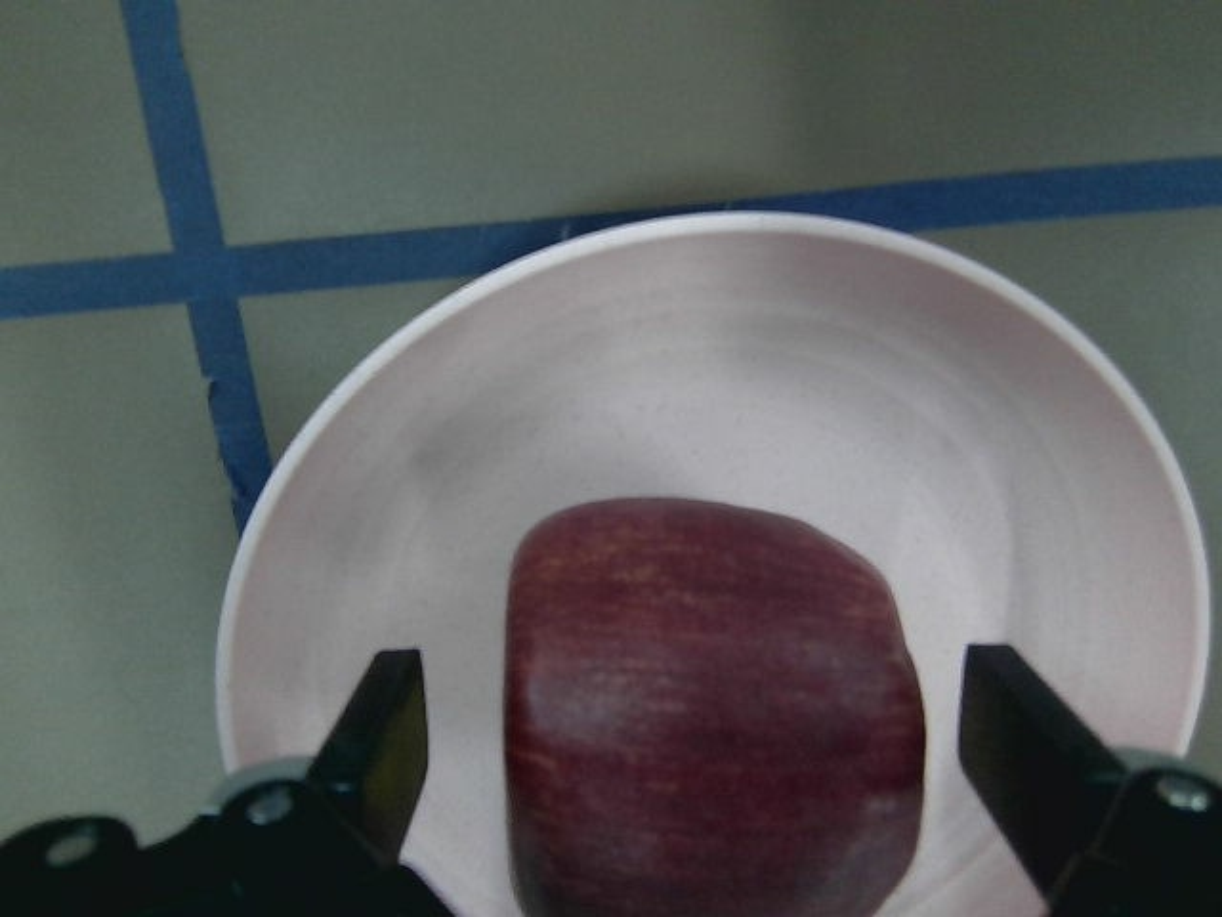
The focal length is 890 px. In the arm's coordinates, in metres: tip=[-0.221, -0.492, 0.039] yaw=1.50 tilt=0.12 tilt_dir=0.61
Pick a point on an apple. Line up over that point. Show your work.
Apple: at (715, 717)
Where the gripper would land: (690, 672)
Gap right in the image ≈ -0.001 m
Gap up in the image ≈ 0.014 m, ignoring height (the point only appears below the landing spot because of the viewpoint)
Image right, in the arm's axes = (cos(yaw), sin(yaw)) = (cos(1.50), sin(1.50)) = (0.071, 0.997)
Image up, in the arm's axes = (-sin(yaw), cos(yaw)) = (-0.997, 0.071)
Move = gap right × image right + gap up × image up = -0.001 × (0.071, 0.997) + 0.014 × (-0.997, 0.071) = (-0.014, 0.000) m
New position = tip + move = (-0.221, -0.492) + (-0.014, 0.000) = (-0.235, -0.492) m
Length of the move = √((-0.014)² + 0.000²) = 0.014 m
Lined up already (within 0.02 m)? 0.014 < 0.02, so yes
